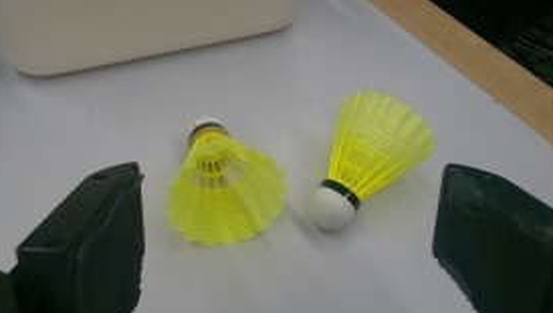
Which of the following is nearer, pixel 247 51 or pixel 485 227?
pixel 485 227

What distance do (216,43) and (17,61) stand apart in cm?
15.1

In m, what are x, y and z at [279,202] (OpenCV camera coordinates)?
(0.001, 0.026, 0.246)

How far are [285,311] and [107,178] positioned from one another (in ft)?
0.543

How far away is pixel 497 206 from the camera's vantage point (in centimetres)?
8.0

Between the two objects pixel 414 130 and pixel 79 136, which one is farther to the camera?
pixel 79 136

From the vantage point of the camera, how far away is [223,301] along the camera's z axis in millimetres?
227

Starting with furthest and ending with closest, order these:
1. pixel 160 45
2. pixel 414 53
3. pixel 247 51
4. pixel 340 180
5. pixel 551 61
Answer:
pixel 551 61, pixel 414 53, pixel 247 51, pixel 160 45, pixel 340 180

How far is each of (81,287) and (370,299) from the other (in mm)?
202

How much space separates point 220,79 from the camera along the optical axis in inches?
13.31

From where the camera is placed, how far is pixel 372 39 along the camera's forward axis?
1.321ft

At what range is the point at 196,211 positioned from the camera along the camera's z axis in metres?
0.249

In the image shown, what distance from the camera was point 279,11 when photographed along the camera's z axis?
36.1cm

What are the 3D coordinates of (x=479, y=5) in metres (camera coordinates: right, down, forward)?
(0.607, -0.455, 1.355)

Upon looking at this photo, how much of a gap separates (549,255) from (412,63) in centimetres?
34.1

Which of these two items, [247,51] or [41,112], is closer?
[41,112]

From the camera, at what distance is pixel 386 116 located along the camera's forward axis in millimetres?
260

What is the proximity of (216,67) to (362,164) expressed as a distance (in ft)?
0.496

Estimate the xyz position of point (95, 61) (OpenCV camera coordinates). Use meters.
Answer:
(-0.133, -0.070, 0.316)

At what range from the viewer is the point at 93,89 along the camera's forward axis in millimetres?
312

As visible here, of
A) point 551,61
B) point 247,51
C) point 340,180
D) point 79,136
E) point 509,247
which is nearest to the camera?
point 509,247

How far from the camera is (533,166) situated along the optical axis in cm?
32.7

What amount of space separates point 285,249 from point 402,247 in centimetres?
7.1
